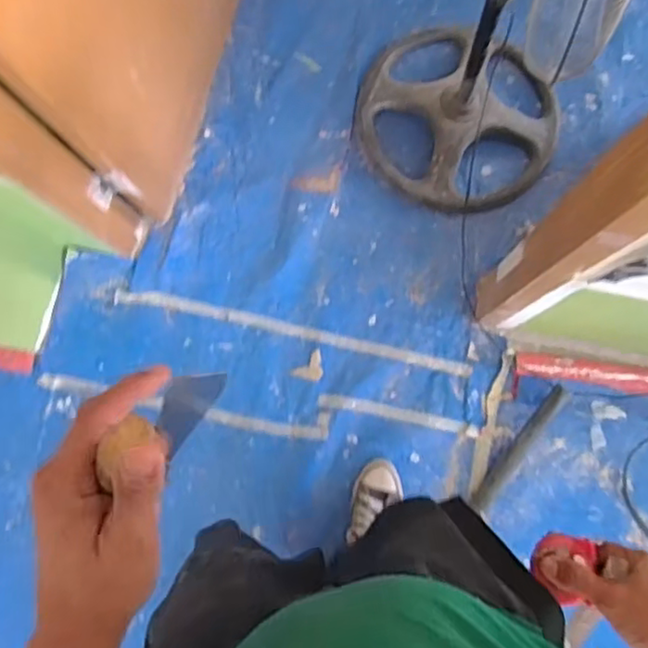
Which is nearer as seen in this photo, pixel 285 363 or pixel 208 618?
pixel 208 618

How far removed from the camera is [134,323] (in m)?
1.45

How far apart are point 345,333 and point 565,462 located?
20.71 inches

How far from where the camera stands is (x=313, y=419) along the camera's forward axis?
4.610 ft

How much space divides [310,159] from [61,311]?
0.65 meters

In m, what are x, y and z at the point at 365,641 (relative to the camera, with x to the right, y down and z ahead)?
(0.024, 0.175, 0.389)

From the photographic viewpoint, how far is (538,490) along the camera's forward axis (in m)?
1.36

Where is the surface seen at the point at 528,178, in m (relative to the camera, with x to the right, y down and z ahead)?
(0.470, -0.336, 1.427)

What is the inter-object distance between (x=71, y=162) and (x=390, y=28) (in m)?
0.85

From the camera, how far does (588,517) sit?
1.35 m

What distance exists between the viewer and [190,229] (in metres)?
1.46

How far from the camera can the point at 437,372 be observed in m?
1.41

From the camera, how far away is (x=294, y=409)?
1414mm

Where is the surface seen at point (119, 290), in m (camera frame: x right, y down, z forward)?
(-0.454, -0.082, 1.454)

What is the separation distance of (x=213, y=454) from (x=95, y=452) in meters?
1.06

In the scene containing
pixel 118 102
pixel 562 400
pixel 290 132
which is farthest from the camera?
pixel 290 132

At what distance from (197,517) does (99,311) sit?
49.0 centimetres

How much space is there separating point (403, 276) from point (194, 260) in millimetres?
474

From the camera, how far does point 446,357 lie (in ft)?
4.63

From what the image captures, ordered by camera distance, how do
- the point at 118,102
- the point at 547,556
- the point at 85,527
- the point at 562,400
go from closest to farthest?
the point at 85,527, the point at 547,556, the point at 118,102, the point at 562,400

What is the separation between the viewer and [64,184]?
1.09 m

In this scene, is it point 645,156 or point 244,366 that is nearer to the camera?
point 645,156

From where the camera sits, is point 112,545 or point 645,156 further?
point 645,156
